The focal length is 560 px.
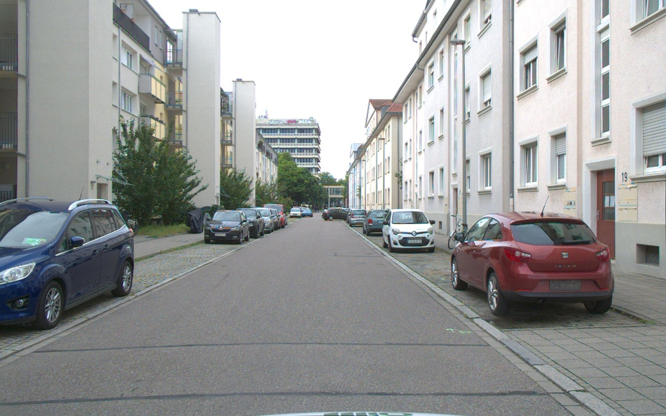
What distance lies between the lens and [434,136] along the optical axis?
106ft

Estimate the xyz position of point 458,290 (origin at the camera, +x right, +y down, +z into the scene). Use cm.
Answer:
(218, 150, 1021)

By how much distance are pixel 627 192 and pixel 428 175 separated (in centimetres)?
2185

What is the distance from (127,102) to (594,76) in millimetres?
30981

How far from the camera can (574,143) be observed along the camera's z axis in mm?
15059

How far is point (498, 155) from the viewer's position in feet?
67.1

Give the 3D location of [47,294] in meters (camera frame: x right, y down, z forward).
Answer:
(-3.79, 1.11, 7.27)

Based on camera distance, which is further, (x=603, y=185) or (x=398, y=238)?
(x=398, y=238)

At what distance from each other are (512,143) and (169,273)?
12589 mm

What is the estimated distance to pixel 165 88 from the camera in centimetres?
4204

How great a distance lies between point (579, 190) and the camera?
586 inches

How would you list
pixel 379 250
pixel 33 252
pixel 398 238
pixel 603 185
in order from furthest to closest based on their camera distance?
pixel 379 250 > pixel 398 238 > pixel 603 185 > pixel 33 252

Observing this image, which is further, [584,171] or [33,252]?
[584,171]

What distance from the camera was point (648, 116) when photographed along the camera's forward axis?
11909mm

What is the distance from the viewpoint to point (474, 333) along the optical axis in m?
6.86

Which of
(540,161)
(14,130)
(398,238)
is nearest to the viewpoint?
(540,161)

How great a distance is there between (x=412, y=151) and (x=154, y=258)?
28.3m

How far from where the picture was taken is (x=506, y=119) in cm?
1997

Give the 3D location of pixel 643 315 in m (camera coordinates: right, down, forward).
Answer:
(4.14, 1.44, 7.61)

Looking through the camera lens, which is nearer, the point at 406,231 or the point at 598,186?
the point at 598,186

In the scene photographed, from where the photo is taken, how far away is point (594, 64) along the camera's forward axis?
46.8 feet

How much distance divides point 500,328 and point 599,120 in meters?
9.23

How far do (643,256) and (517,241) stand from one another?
18.8ft
